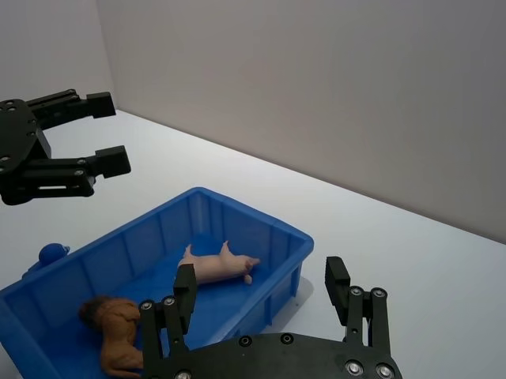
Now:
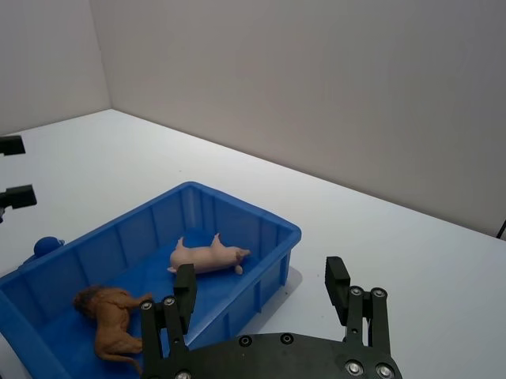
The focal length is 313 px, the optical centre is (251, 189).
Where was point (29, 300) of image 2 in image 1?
[33, 311]
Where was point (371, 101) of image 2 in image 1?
[385, 105]
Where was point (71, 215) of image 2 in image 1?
[76, 220]
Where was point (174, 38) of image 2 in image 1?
[181, 39]
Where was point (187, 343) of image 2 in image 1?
hidden
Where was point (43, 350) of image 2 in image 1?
[47, 368]
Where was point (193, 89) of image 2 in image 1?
[200, 91]
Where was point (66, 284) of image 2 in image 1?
[71, 294]
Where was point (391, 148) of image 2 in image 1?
[405, 153]
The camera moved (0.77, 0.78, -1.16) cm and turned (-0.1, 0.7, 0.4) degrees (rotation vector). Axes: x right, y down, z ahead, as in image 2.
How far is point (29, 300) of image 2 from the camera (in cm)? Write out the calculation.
In image 1: (33, 311)
Lens distortion: small
Corrected for the turn = (33, 311) rotated by (0.1, -0.7, -0.4) degrees = (28, 313)
Shift in y = 313 − 300 = 13 px
Pixels from centre = 313 − 189 = 124 px
Depth = (focal length × move down − pixels from centre × move ahead) ÷ shift = (313 × 0.78 − 124 × (-1.16)) ÷ 13 = (244.14 − (-143.84)) ÷ 13 = 387.98 ÷ 13 = 29.8 cm
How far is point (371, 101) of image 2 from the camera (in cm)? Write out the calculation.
In image 1: (385, 105)
Lens distortion: small
Corrected for the turn = (385, 105) rotated by (0.1, -0.7, -0.4) degrees = (380, 104)
Shift in x = 380 − 371 = 9 px, too small to triangulate
Estimated depth ≈ 46.8 cm
